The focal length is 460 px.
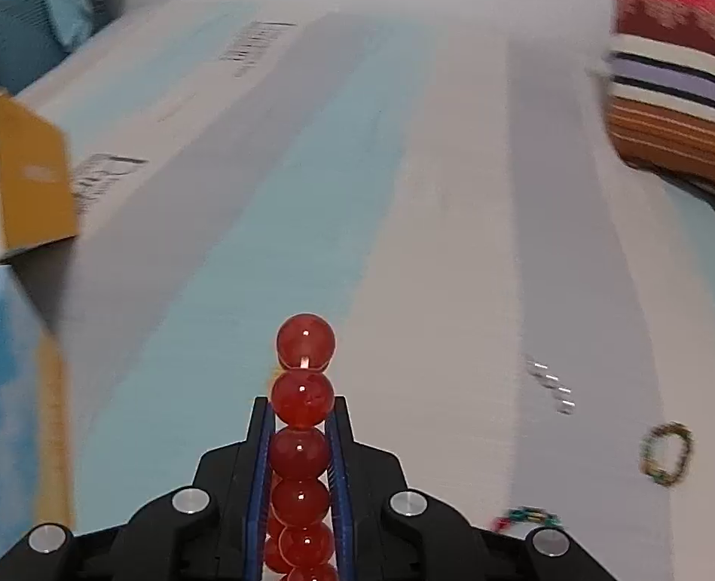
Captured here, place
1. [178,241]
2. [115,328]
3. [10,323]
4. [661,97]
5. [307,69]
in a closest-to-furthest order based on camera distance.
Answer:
[10,323] < [115,328] < [178,241] < [661,97] < [307,69]

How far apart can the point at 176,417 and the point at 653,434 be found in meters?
0.381

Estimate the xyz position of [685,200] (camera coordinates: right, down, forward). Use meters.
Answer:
(0.546, -0.148, 0.617)

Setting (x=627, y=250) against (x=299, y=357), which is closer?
(x=299, y=357)

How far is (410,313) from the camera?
39.8 cm

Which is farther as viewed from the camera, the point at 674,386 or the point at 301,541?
the point at 674,386

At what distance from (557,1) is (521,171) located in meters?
0.635

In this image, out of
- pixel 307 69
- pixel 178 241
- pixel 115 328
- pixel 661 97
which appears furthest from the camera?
pixel 307 69

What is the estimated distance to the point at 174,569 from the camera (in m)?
0.056

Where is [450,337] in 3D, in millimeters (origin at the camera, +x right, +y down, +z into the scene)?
(78, 38, 381)

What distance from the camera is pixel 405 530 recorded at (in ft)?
0.231

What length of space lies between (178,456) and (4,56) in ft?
3.452

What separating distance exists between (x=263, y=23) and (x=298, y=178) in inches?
24.78

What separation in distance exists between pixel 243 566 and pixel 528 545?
4.6 cm

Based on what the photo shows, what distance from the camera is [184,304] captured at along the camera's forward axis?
383 mm

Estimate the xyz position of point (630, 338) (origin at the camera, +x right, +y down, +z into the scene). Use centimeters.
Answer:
(27.0, 4.5, 39.7)

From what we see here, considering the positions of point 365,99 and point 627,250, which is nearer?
point 627,250

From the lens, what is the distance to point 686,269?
0.491m

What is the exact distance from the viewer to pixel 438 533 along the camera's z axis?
0.223 feet

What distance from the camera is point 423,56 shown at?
0.844 meters

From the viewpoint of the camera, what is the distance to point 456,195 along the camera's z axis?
54.5 centimetres

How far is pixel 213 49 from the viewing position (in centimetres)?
84.8

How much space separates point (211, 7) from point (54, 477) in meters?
1.146
